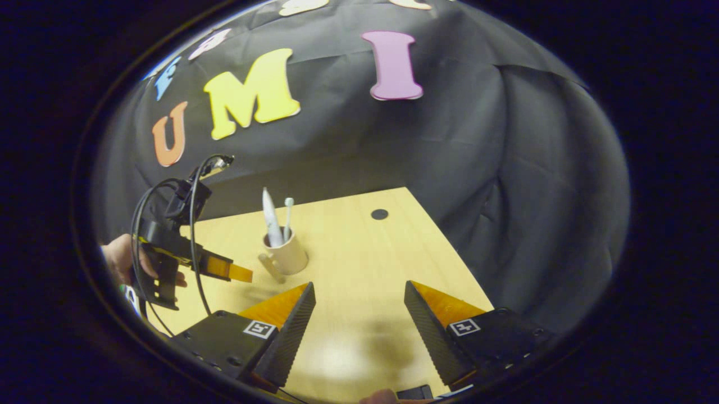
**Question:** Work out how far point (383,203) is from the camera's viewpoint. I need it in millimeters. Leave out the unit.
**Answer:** 620

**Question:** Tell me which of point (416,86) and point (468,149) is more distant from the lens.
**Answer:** point (468,149)

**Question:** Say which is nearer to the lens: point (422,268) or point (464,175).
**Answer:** point (422,268)

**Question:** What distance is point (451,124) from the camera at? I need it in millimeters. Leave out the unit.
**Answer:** 490

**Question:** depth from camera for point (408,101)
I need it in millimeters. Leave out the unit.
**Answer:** 437

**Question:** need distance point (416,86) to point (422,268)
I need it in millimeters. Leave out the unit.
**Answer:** 580

